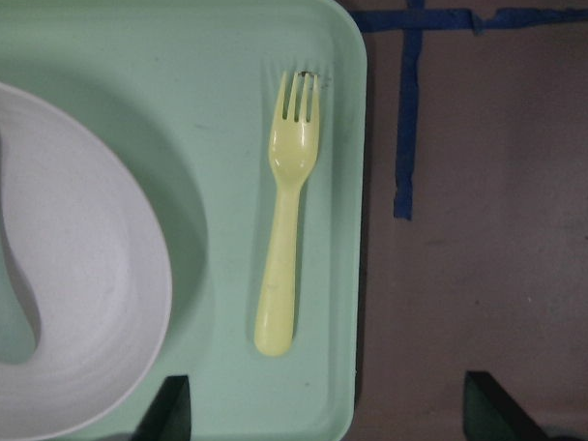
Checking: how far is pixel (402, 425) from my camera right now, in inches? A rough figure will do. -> 11 in
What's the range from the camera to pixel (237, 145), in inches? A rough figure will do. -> 9 in
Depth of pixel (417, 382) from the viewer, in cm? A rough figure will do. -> 28 cm
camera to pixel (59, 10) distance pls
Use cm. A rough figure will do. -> 22 cm
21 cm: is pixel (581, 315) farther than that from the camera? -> yes
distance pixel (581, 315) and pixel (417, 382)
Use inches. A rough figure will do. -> 4 in
